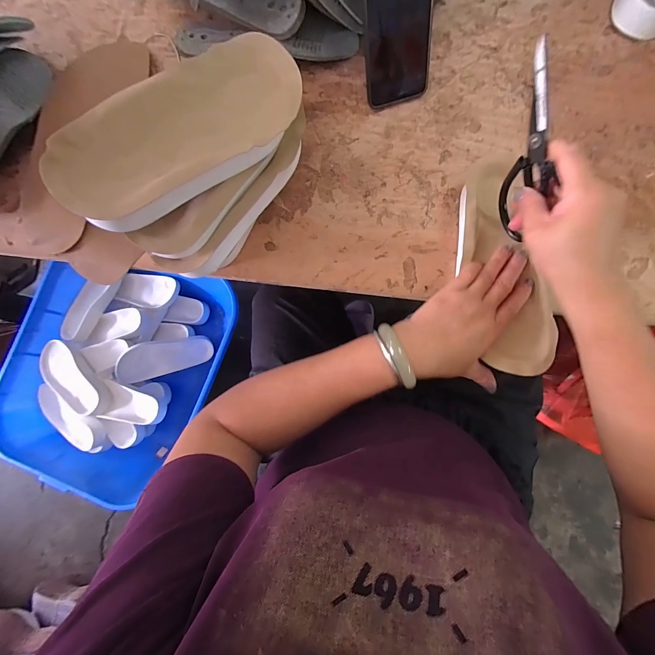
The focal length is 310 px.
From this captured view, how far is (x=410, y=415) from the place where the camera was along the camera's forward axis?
1.345 feet

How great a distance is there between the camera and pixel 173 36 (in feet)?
1.421

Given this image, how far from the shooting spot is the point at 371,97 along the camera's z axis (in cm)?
39.8

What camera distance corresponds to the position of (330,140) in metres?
0.408

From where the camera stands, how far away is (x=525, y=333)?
347 mm

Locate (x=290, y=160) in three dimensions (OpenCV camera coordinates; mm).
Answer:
(-42, -190, 356)

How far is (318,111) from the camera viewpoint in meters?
0.414

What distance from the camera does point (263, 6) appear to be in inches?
14.83

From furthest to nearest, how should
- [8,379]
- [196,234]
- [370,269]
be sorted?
[8,379], [370,269], [196,234]

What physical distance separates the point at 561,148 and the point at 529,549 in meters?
0.303

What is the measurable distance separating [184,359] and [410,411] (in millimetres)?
693

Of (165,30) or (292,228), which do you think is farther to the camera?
(165,30)

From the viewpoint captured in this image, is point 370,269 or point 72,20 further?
point 72,20

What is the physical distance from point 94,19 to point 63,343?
28.46 inches

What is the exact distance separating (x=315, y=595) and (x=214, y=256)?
0.966ft

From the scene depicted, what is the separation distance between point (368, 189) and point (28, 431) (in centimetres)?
101.8

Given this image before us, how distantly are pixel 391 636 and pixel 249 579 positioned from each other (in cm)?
8.1

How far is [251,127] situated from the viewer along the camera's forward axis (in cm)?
29.4

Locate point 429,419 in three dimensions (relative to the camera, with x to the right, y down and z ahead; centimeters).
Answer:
(13.3, 12.0, 40.6)

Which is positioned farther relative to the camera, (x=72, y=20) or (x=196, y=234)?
(x=72, y=20)

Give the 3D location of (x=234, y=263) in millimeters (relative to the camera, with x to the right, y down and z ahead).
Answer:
(-117, -80, 392)

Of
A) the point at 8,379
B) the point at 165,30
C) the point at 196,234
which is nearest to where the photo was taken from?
the point at 196,234

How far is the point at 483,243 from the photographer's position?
365 millimetres
